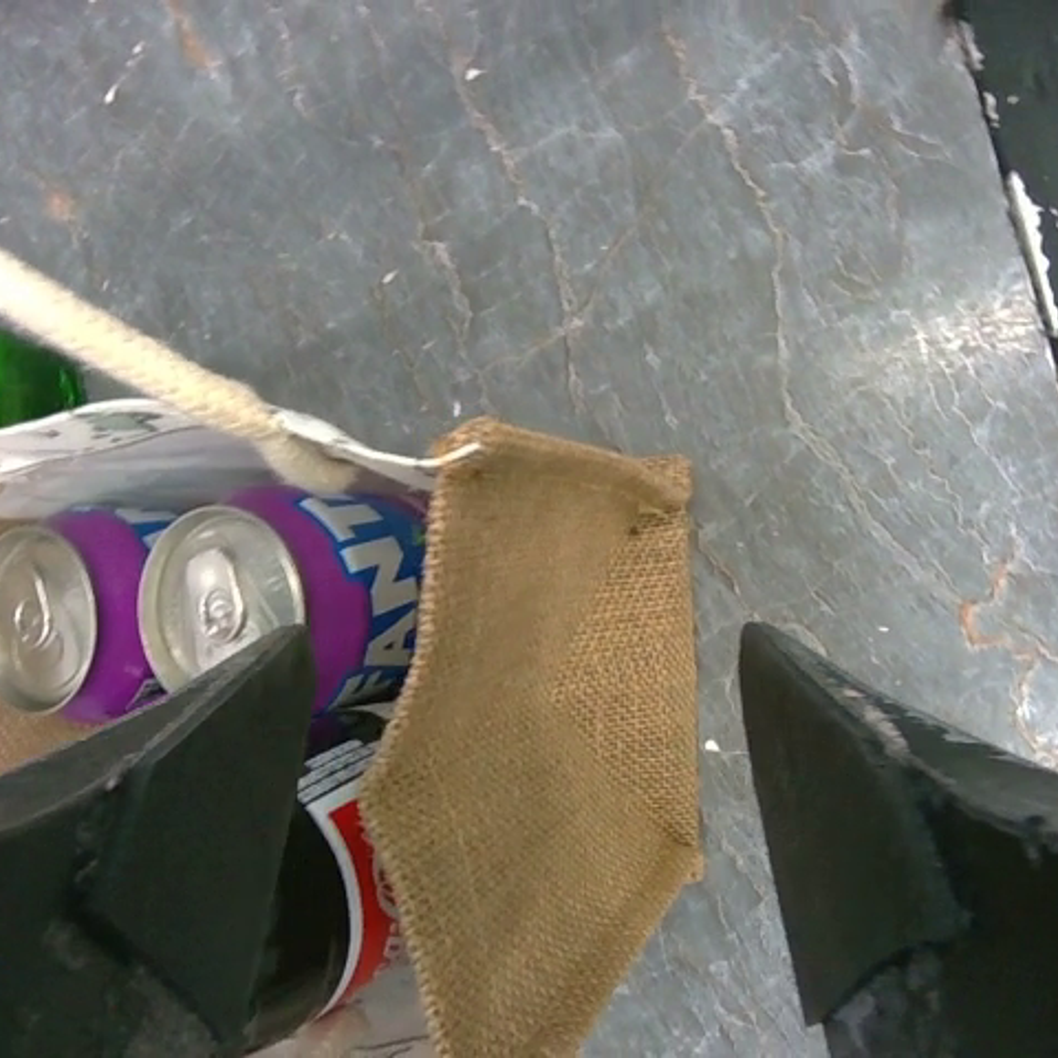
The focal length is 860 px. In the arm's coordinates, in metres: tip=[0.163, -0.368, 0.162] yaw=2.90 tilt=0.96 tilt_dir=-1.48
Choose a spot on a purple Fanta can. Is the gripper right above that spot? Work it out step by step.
Purple Fanta can: pixel (49, 605)
Spot straight below the gripper: (715, 590)
Gap right in the image: about -0.162 m
Gap up in the image: about -0.002 m
Image right, in the arm's axes = (cos(yaw), sin(yaw)) = (cos(2.90), sin(2.90)) = (-0.971, 0.239)
Image up, in the arm's axes = (-sin(yaw), cos(yaw)) = (-0.239, -0.971)
Move = gap right * image right + gap up * image up = -0.162 * (-0.971, 0.239) + (-0.002) * (-0.239, -0.971) = (0.158, -0.037) m
New position = tip + move = (0.163, -0.368) + (0.158, -0.037) = (0.321, -0.405) m
Length of the move = sqrt(0.158^2 + (-0.037)^2) = 0.162 m
Lined up (within 0.02 m)? 0.162 >= 0.02, so no
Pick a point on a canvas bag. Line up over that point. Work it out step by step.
Canvas bag: pixel (530, 803)
Spot straight below the gripper: (715, 590)
Gap right in the image: about -0.019 m
Gap up in the image: about -0.043 m
Image right, in the arm's axes = (cos(yaw), sin(yaw)) = (cos(2.90), sin(2.90)) = (-0.971, 0.239)
Image up, in the arm's axes = (-sin(yaw), cos(yaw)) = (-0.239, -0.971)
Move = gap right * image right + gap up * image up = -0.019 * (-0.971, 0.239) + (-0.043) * (-0.239, -0.971) = (0.029, 0.037) m
New position = tip + move = (0.163, -0.368) + (0.029, 0.037) = (0.192, -0.331) m
Length of the move = sqrt(0.029^2 + 0.037^2) = 0.047 m
Lined up to begin with (within 0.02 m)? 0.047 >= 0.02, so no
